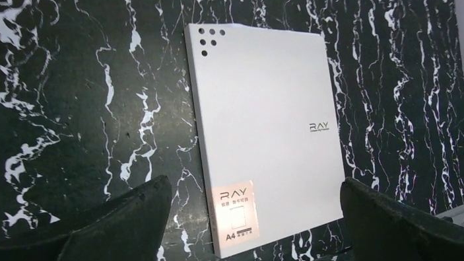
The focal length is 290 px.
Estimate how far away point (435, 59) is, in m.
0.626
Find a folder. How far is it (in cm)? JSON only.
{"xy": [262, 124], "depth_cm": 42.3}
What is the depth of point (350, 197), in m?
0.131
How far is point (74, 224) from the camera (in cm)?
8.3
